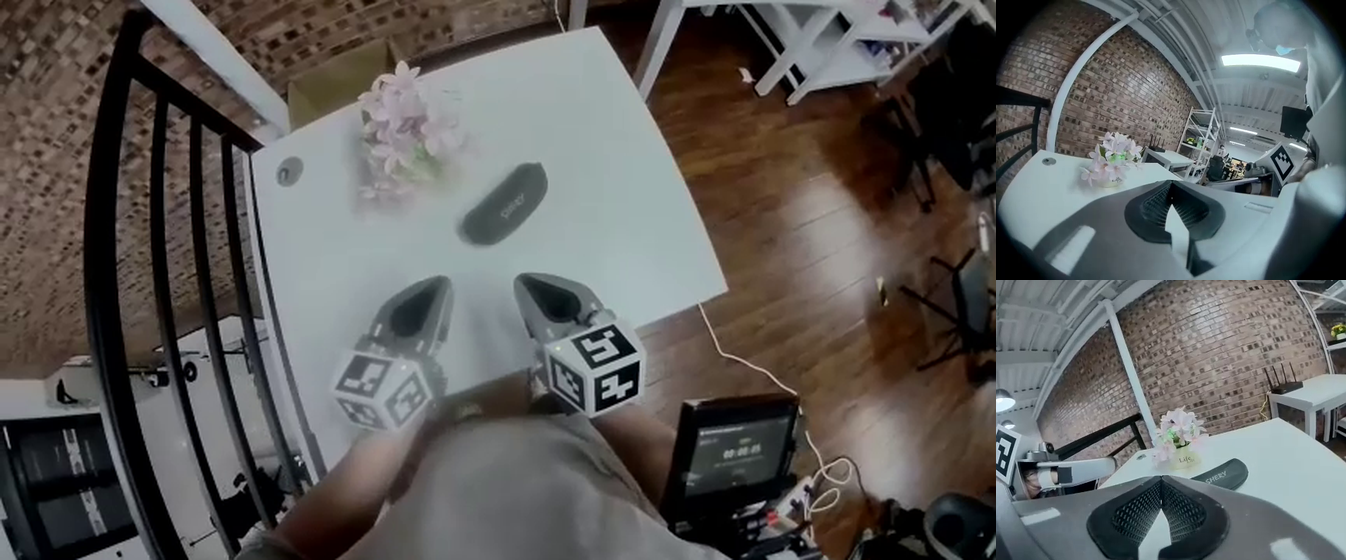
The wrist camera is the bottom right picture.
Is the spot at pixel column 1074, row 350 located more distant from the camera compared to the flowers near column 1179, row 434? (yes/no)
Yes.
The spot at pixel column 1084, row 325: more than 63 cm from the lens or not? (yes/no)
Yes.
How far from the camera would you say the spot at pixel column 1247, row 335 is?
84.7 cm.
